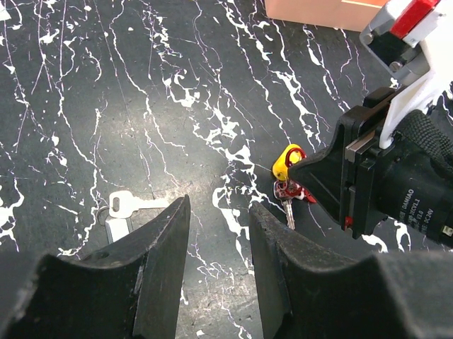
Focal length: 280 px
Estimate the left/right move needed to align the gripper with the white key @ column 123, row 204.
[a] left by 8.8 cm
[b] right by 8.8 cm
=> [a] left by 8.8 cm
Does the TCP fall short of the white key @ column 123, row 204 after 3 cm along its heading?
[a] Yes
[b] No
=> [a] Yes
